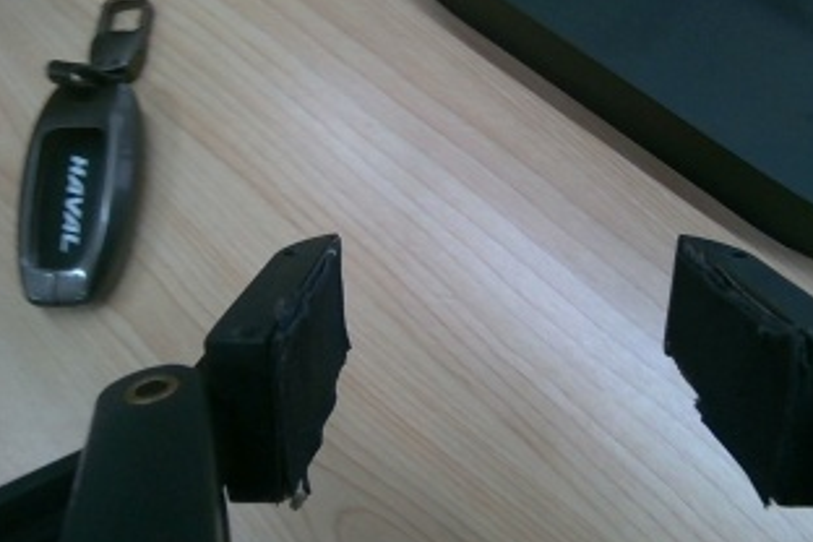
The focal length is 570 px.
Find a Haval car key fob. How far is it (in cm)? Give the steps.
Pixel: (87, 131)
Edge pixels: (32, 143), (138, 156)
Span in the image = √((138 − 32)² + (156 − 143)²) = 107 px
True span ≈ 3.9 cm
Distance from the camera = focal length × true span ÷ span in the image = 570 × 3.9 ÷ 107 = 20.8 cm
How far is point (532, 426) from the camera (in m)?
0.19
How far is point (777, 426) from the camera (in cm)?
6.8
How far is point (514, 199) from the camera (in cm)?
21.2
